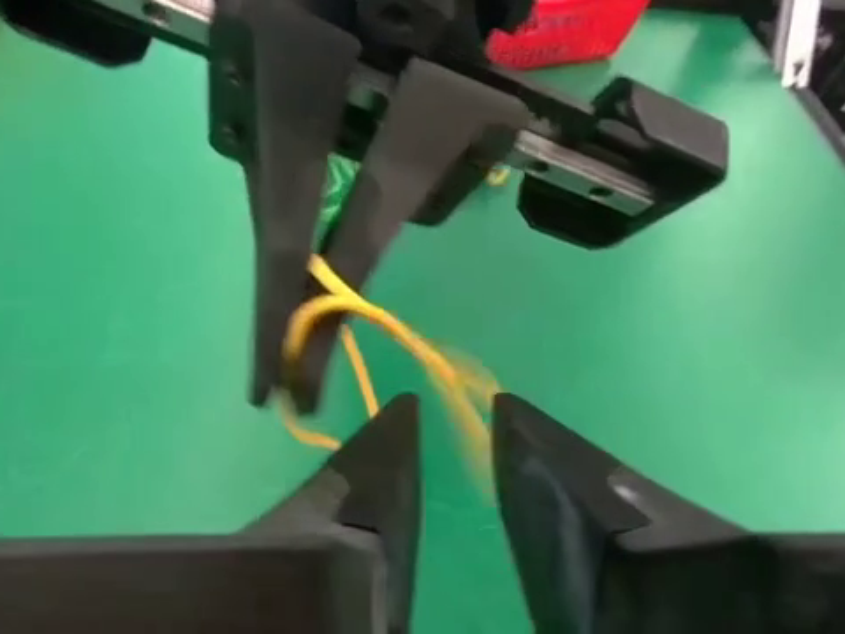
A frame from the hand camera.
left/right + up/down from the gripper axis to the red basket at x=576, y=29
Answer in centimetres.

right by 11.4, up by 11.5

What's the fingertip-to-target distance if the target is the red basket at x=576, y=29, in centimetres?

39.5

